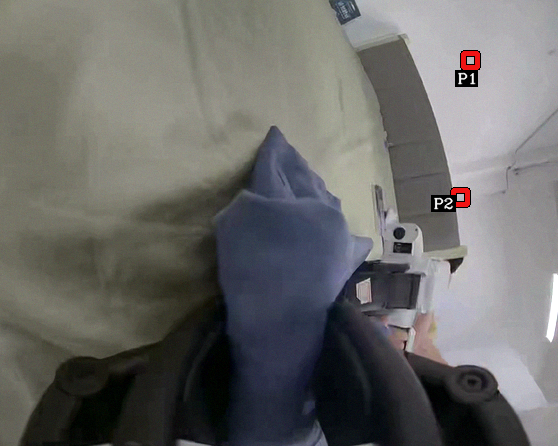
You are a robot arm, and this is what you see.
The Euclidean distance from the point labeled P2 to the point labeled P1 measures 78.8 inches.
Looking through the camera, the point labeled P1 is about 39.3 inches away.
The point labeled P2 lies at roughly 98.2 inches from the camera.
